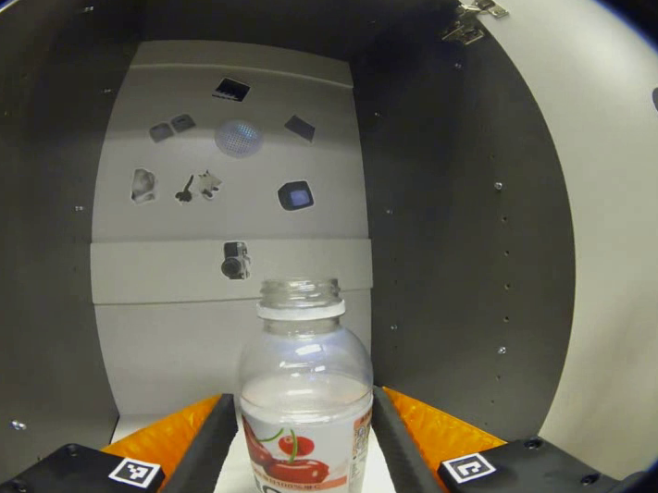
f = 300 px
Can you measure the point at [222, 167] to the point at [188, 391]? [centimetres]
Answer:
31
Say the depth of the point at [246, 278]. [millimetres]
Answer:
326
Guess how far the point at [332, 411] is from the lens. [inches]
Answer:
4
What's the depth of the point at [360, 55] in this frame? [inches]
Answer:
16
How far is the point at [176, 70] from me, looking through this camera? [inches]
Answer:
13
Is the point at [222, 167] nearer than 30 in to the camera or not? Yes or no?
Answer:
Yes
